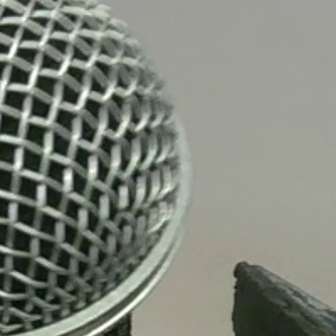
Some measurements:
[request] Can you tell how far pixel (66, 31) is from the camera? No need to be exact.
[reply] ~8cm
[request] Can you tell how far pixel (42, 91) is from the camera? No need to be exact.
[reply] ~8cm
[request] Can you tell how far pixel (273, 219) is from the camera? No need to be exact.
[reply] ~39cm
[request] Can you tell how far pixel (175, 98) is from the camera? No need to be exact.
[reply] ~33cm
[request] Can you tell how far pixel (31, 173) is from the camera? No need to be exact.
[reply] ~8cm
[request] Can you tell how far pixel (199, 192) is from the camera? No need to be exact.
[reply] ~38cm
